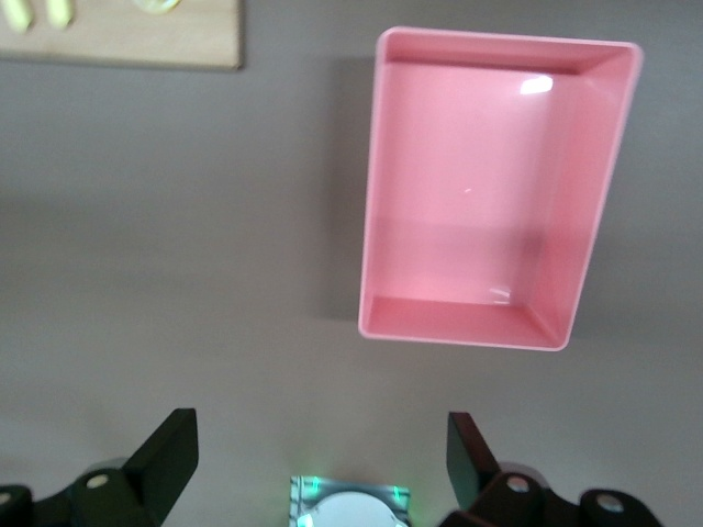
Q: Ignoring left-right and up-down, how far ahead of the fingers along the gripper's axis is the tray @ (497, 129), in metres? Reply in plain English.
A: Estimated 0.364 meters.
Q: What up/down adjustment of the end effector, in its own frame, centers it on the tray @ (497, 129), in metres? Reply in plain English.
A: Just 0.182 meters up.
Q: hmm, the tray @ (497, 129)... left of my hand or right? Reply in plain English.
A: That's right.
